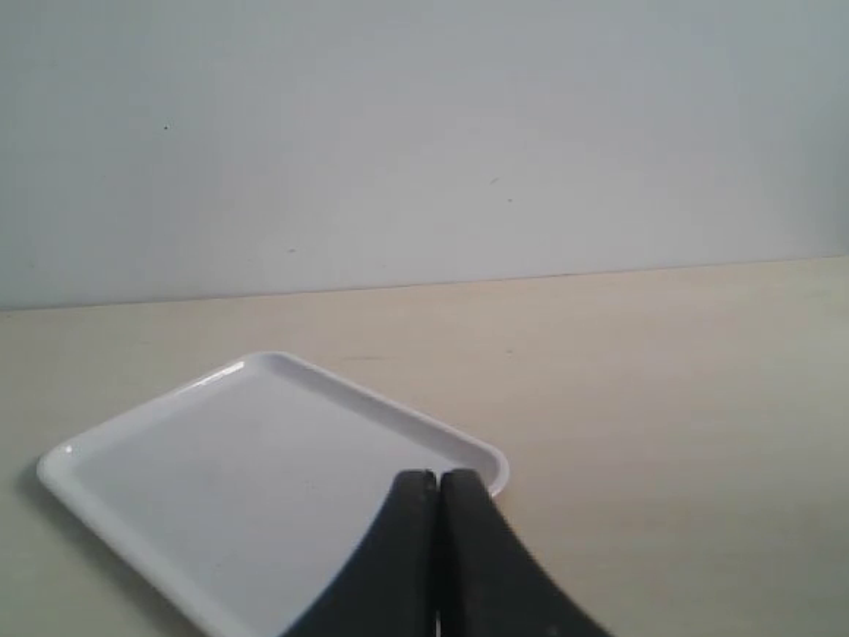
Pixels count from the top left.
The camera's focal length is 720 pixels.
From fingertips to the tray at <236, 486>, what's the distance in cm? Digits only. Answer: 35.9
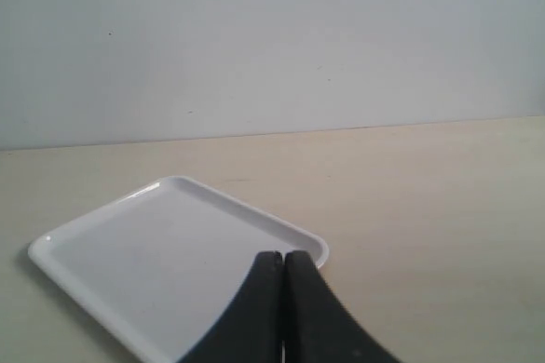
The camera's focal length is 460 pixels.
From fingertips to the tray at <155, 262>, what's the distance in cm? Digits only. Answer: 35.9
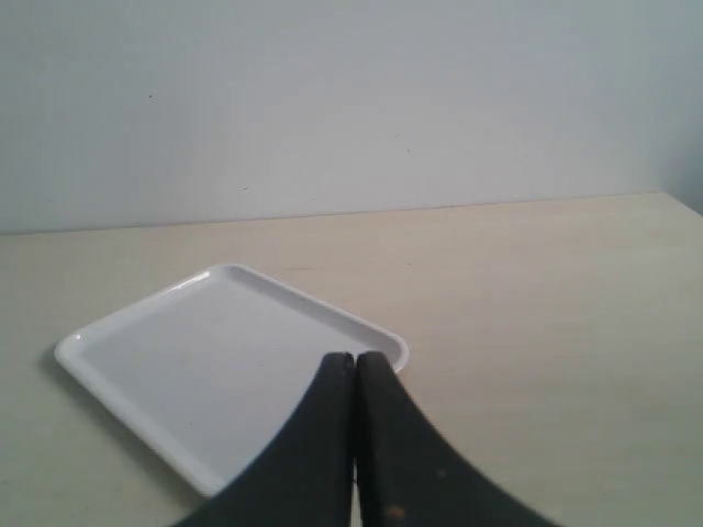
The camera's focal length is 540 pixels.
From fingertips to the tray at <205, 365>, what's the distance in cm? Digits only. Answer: 35.9
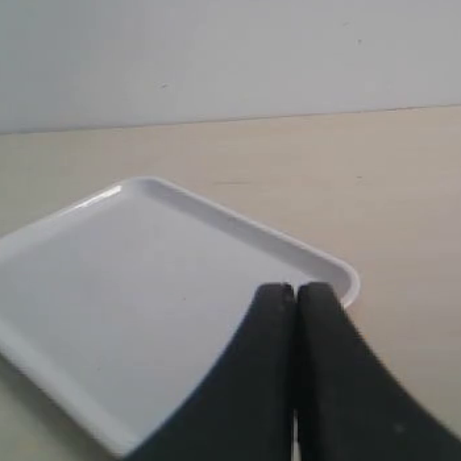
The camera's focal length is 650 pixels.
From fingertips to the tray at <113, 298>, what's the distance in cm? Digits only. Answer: 35.9
